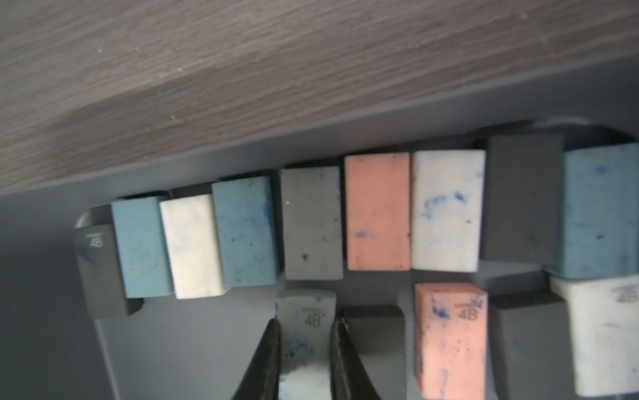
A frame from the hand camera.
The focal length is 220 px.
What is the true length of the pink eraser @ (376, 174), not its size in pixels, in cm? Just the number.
4

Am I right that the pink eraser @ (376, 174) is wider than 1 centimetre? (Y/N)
Y

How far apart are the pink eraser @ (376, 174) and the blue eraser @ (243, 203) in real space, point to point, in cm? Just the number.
6

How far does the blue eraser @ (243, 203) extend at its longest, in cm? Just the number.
4

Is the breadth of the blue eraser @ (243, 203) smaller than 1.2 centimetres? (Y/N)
N

